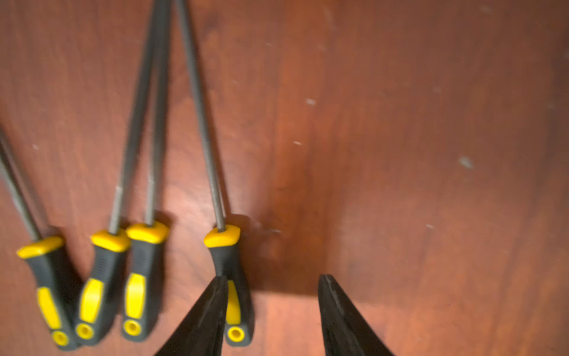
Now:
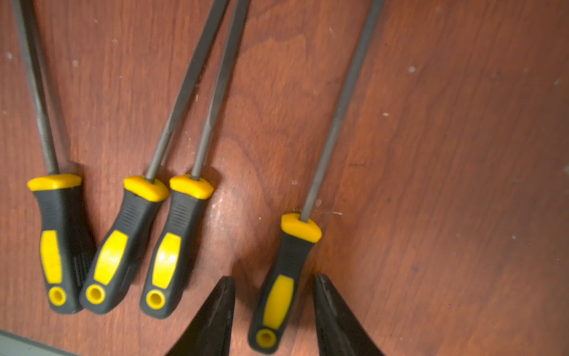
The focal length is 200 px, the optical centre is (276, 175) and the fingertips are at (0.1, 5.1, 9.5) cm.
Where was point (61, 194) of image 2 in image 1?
[46, 256]
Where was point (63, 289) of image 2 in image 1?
[63, 332]
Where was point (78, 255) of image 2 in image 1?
[70, 302]
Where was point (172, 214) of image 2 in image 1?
[134, 258]
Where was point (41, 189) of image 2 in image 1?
[29, 256]
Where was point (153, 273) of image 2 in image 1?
[127, 308]
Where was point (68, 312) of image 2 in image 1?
[72, 349]
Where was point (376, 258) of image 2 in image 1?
[316, 262]
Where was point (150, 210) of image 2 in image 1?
[118, 257]
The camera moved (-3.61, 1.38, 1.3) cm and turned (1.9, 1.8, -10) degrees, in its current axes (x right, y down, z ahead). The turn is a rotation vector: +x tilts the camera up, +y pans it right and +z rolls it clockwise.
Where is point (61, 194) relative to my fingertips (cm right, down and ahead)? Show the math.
Match in image 1: (46, 256)
Lens distortion: small
Without the rotation = (46, 256) rotated by (-1.9, -1.8, 10) degrees = (16, 223)
Disparity in x = 16 - 61 = -45 px
Pixels from centre = 16 - 276 = -260 px
Depth = (focal length * move right - pixels from centre * move ahead) / disparity = (200 * (-3.61) - (-260) * 1.3) / (-45) = (-722 - (-338)) / (-45) = -384 / (-45) = 8.5 cm
Right of the camera = (x - centre x) * depth / focal length = (61 - 276) * 8.5 / 200 = -9.1 cm
Down from the camera = (y - centre y) * depth / focal length = (194 - 175) * 8.5 / 200 = 0.8 cm
Offset = (right, down, depth) - fingertips = (-9.1, 0.8, 8.5) - (0.1, 5.1, 9.5) = (-9.2, -4.3, -1.0) cm
Is that point where the fingertips would close? no
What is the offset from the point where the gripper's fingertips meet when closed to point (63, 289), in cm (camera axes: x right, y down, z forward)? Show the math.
Match in image 1: (63, 332)
Lens distortion: small
Without the rotation = (63, 332) rotated by (-1.9, -1.8, 10) degrees = (17, 306)
Disparity in x = 17 - 63 = -46 px
Pixels from centre = 17 - 276 = -259 px
Depth = (focal length * move right - pixels from centre * move ahead) / disparity = (200 * (-3.61) - (-259) * 1.3) / (-46) = (-722 - (-336.7)) / (-46) = -385.3 / (-46) = 8.4 cm
Right of the camera: about -9.0 cm
Down from the camera: about 4.5 cm
Offset = (right, down, depth) - fingertips = (-9.0, 4.5, 8.4) - (0.1, 5.1, 9.5) = (-9.1, -0.6, -1.1) cm
Is that point where the fingertips would close? no
